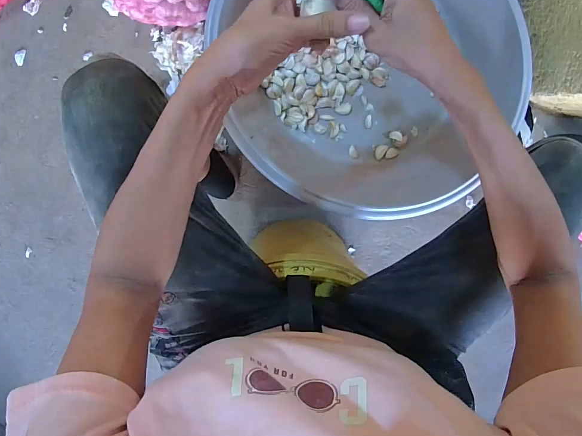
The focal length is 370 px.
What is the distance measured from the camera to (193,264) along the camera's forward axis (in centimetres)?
38.5

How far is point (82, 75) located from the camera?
29.2 cm

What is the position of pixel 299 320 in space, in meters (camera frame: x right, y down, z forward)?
(0.009, 0.101, 0.355)

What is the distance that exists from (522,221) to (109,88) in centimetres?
39.0

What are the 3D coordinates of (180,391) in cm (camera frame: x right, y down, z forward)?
(-6.7, 10.9, 20.3)

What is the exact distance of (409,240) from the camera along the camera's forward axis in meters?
0.840

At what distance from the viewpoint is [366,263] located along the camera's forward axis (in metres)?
0.846

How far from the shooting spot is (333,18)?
0.241m

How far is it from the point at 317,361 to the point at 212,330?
213mm

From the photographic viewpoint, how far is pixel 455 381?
39.2cm

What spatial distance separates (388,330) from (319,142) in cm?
45.4

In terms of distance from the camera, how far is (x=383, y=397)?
217mm

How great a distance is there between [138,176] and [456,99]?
0.847 feet

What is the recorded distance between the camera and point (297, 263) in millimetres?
531

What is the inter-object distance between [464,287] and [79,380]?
1.226 ft

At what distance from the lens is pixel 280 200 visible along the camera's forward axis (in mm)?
796

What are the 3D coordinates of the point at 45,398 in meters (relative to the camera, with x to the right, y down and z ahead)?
(-0.155, 0.121, 0.178)
